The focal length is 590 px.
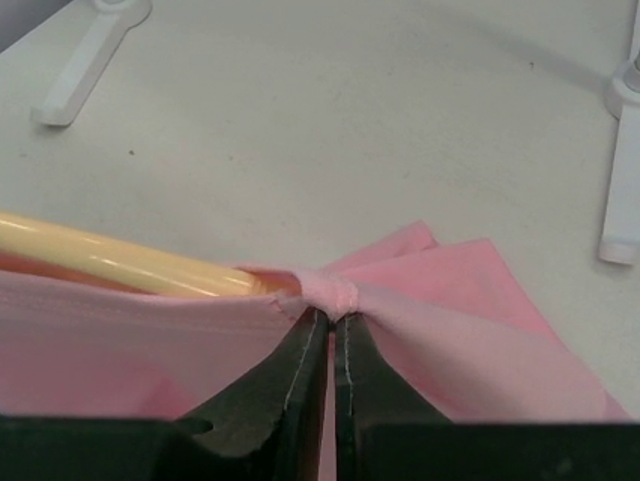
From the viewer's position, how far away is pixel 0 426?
0.116ft

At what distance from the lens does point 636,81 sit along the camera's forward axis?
499 millimetres

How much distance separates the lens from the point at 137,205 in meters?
0.572

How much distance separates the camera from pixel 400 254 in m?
0.498

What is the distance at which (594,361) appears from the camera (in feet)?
1.397

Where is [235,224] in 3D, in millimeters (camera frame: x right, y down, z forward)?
(-76, -14, 542)

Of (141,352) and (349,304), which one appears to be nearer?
(349,304)

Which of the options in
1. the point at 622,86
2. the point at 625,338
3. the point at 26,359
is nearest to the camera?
the point at 26,359

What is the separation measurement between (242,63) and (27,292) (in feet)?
1.633

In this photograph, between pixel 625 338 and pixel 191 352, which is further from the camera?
pixel 625 338

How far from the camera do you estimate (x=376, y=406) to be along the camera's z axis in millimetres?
85

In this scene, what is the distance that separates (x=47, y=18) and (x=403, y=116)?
18.24 inches

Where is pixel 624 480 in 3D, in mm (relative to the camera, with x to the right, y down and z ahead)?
(17, 13, 31)

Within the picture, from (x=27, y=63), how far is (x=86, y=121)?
132 mm

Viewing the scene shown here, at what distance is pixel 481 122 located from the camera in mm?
550

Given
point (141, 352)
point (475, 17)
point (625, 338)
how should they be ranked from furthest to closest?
1. point (475, 17)
2. point (625, 338)
3. point (141, 352)

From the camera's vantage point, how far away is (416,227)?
50.8cm

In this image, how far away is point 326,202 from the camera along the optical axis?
1.761 feet

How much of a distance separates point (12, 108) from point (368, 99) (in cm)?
39.2

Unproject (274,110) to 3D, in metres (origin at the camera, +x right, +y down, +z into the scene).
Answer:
(-0.045, -0.131, 0.601)

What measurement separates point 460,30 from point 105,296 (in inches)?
21.23

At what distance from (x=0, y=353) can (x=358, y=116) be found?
418mm
